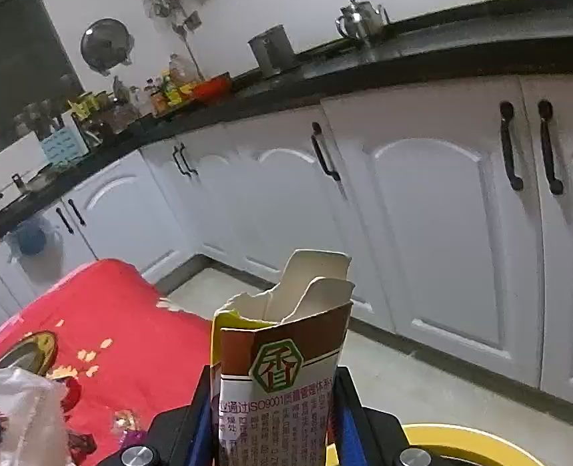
Seen from the camera, pixel x=181, y=68 lies at a depth of 1880 millimeters.
Seen from the camera, the bag near x=26, y=415 lies at a depth of 129 millimeters.
Seen from the camera, pixel x=104, y=288 lies at a depth of 642 millimeters.
